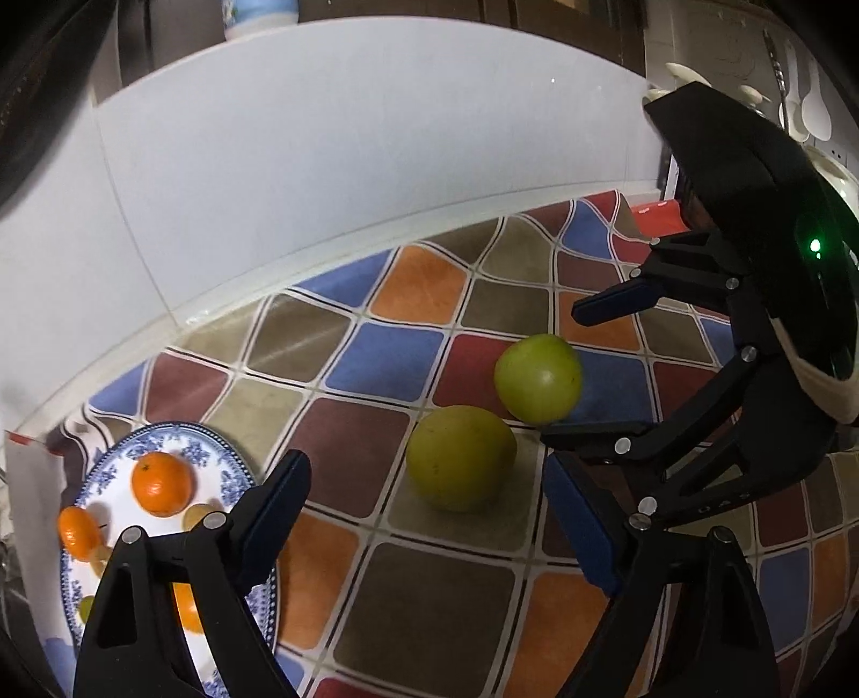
Query: If the photo is flipped horizontally, on which side of the green apple would the mandarins at <160, 483> appear: left or right? Return JSON.
Result: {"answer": "right"}
Query: Which would survive longer if the image were gradually cropped from the left: the white tiled backsplash or the green apple? Return JSON.
Result: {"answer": "the green apple"}
Query: If you rotated this photo by 180 degrees, would the white tiled backsplash be the lower of the two, compared with the green apple? Return JSON.
Result: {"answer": "yes"}
Query: If a waterline drawn on the image rose steadily from its bottom edge, which of the green apple or the mandarins at <160, 483> would it reach first? Return JSON.
Result: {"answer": "the mandarins"}
